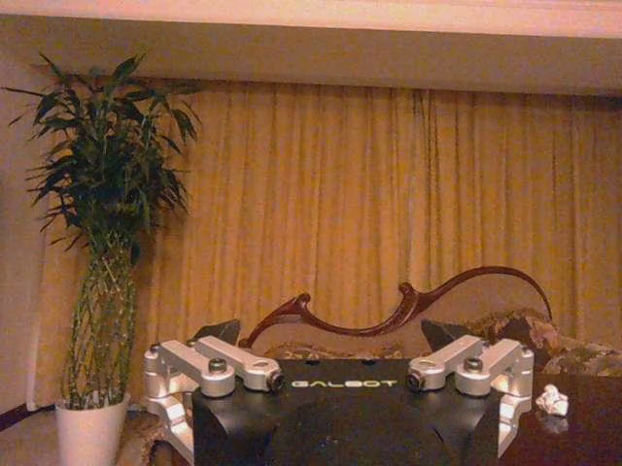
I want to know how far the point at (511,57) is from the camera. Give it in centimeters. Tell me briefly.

218 cm or so.

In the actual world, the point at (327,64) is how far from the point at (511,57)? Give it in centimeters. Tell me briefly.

Around 107 cm.

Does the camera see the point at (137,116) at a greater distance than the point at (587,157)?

No.

